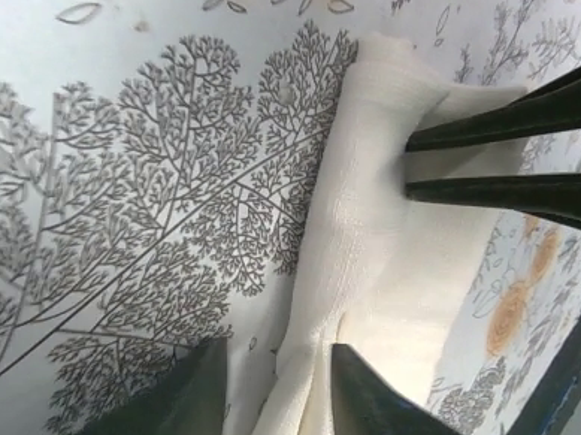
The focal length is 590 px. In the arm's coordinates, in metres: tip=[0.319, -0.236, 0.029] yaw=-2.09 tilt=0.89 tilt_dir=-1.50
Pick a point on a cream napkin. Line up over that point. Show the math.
Cream napkin: pixel (390, 262)
Going straight down, the gripper lands at: (241, 336)
Error right in the image ≈ 0.050 m
Error up in the image ≈ 0.011 m
Image right, in the arm's axes = (cos(yaw), sin(yaw)) = (cos(-2.09), sin(-2.09)) = (-0.496, -0.868)
Image up, in the arm's axes = (-sin(yaw), cos(yaw)) = (0.868, -0.496)
Move = error right × image right + error up × image up = 0.050 × (-0.496, -0.868) + 0.011 × (0.868, -0.496) = (-0.015, -0.049) m
New position = tip + move = (0.319, -0.236) + (-0.015, -0.049) = (0.304, -0.285) m
Distance to move = √((-0.015)² + (-0.049)²) = 0.051 m
Lined up before moving (within 0.02 m)? 0.051 ≥ 0.02, so no
